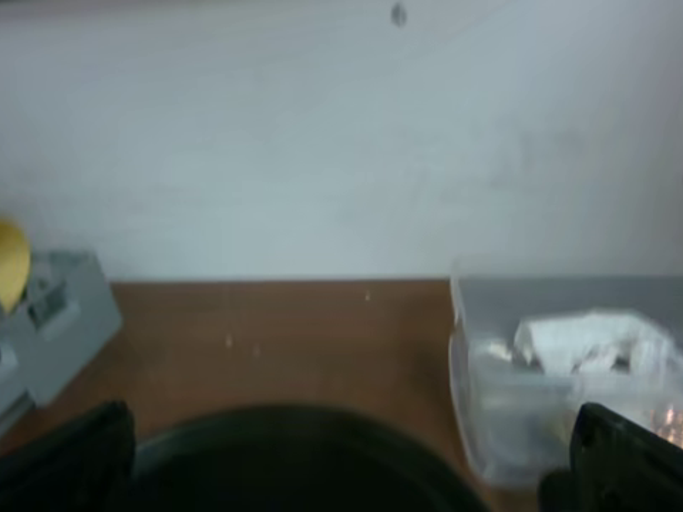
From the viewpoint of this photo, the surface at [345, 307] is 588mm away.
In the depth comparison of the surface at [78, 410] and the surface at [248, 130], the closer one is the surface at [78, 410].
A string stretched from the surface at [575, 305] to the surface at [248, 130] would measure 453mm.
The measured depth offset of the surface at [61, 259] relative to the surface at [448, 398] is 146mm.
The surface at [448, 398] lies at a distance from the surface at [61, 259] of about 488mm.
